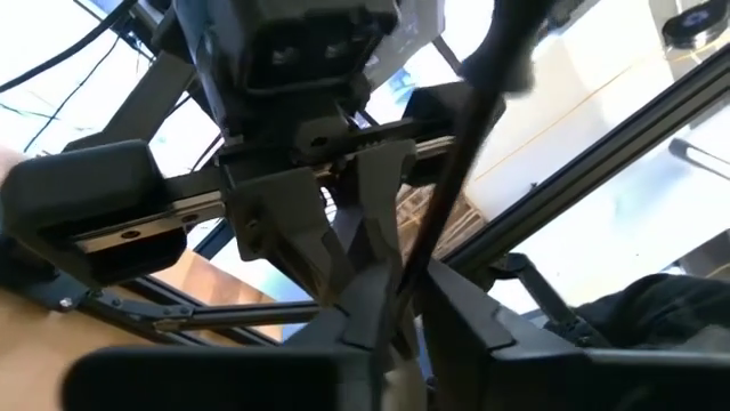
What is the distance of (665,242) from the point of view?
2.806 m

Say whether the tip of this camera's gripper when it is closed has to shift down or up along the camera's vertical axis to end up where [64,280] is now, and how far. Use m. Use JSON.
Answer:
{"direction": "down", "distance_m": 0.058}

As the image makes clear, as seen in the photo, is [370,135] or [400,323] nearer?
[400,323]

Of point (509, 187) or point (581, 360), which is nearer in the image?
point (581, 360)

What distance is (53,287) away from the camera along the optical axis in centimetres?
38.2

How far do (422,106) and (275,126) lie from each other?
0.074 meters

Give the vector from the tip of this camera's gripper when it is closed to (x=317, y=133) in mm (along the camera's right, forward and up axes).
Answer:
(-31, 43, 50)

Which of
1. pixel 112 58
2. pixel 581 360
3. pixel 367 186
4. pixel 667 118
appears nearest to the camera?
pixel 581 360

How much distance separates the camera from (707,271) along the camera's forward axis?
284.7 cm

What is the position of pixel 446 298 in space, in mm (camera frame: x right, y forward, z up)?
(17, 78, -19)

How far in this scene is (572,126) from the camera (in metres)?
3.000

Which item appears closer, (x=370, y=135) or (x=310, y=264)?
(x=310, y=264)

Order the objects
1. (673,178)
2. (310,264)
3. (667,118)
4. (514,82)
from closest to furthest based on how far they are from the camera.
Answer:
1. (514,82)
2. (310,264)
3. (667,118)
4. (673,178)

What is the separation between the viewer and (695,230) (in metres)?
2.760

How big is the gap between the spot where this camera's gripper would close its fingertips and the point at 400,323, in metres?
0.034

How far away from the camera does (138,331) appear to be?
436 millimetres

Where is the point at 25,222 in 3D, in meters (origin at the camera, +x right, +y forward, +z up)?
(-0.112, 0.119, -0.004)

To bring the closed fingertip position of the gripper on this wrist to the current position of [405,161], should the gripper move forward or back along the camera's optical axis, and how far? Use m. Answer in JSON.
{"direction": "forward", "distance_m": 0.056}

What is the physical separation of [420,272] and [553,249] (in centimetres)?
334.2

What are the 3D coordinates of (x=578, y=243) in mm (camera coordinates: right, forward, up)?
(1708, 2978, -282)

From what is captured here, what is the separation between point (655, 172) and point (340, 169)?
11.309ft

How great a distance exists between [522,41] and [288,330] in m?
0.626

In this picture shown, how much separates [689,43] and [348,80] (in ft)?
11.071

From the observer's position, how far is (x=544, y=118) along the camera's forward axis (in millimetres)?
3026

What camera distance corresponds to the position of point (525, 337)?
0.061m

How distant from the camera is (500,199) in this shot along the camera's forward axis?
3.336 m

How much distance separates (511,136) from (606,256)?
121.5 cm
